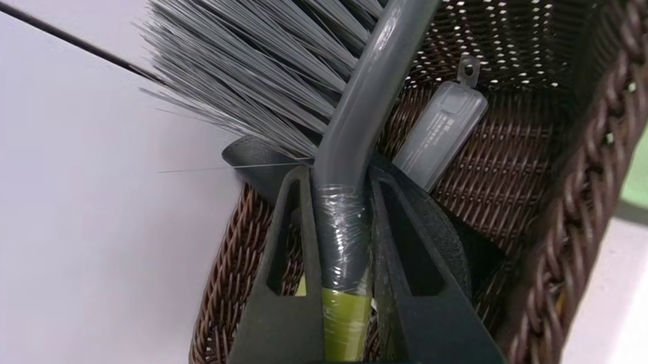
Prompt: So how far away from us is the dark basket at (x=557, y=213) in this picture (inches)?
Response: It's about 5.7 inches away.

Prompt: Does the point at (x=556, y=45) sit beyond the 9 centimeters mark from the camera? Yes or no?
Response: yes

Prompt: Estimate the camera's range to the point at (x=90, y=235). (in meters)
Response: It's about 0.206 meters away.

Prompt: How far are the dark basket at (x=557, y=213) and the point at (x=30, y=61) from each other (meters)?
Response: It comes to 0.235 meters.

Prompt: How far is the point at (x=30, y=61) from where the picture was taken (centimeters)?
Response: Somewhere near 16.9 centimeters.

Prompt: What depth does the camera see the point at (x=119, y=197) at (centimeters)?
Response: The point at (x=119, y=197) sits about 21.1 centimeters away.

